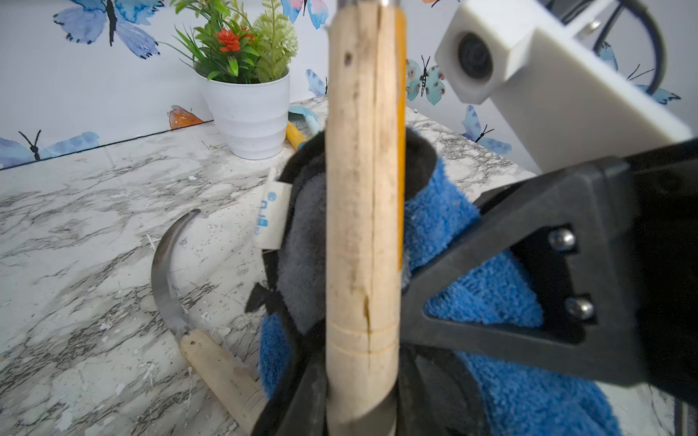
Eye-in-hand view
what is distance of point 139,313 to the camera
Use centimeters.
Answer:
approximately 22.7 centimeters
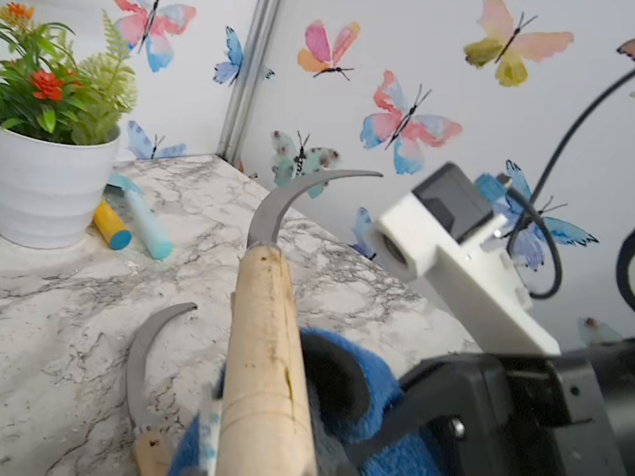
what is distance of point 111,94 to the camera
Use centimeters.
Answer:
approximately 41.1 centimeters
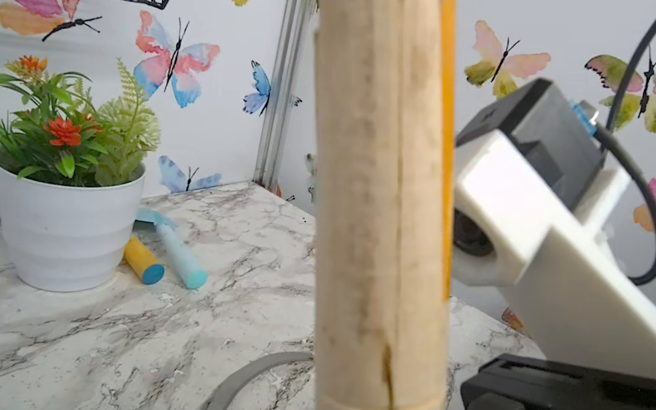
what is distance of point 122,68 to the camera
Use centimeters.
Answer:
approximately 63.0 centimeters
